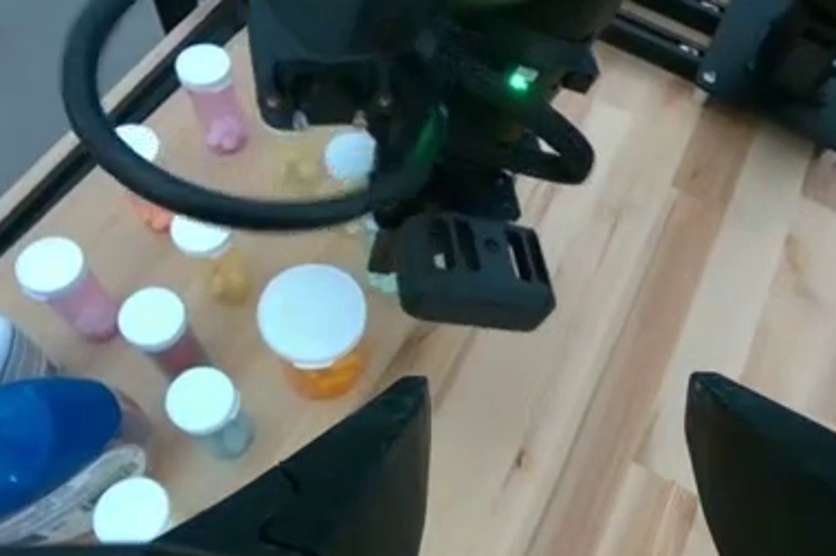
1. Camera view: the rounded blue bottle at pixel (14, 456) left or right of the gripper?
left
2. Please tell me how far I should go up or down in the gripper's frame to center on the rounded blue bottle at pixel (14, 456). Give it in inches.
down 3.2 inches
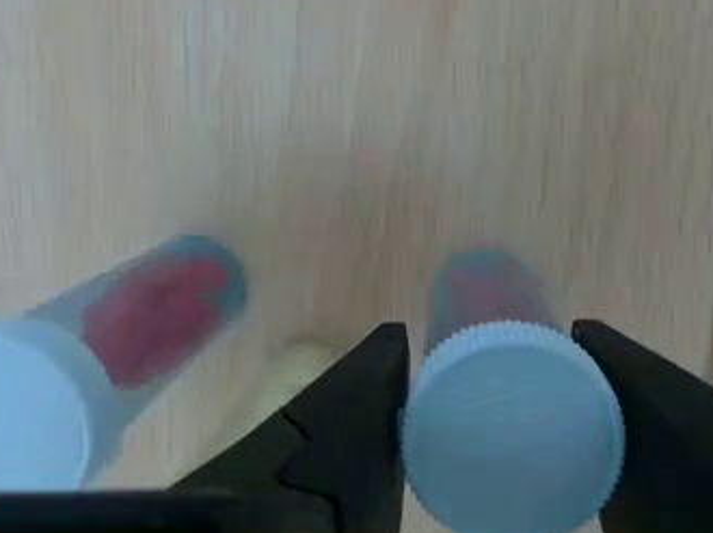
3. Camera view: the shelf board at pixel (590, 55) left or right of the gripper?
right
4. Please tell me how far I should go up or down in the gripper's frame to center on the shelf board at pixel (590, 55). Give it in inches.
up 1.7 inches
